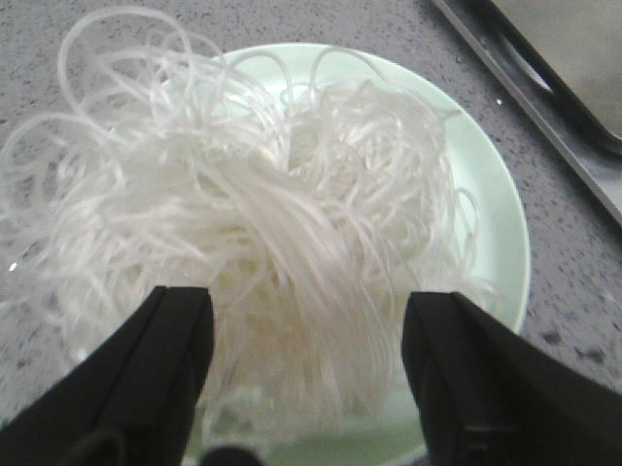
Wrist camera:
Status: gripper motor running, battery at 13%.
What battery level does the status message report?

The status message reports a battery level of 13%.

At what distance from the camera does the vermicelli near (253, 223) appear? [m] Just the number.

0.145

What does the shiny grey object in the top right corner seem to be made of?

It seems to be made of metal.

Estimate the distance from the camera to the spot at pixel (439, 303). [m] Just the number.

0.105

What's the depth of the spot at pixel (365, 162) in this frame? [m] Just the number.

0.182

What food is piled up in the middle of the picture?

Noodles

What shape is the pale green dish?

Round

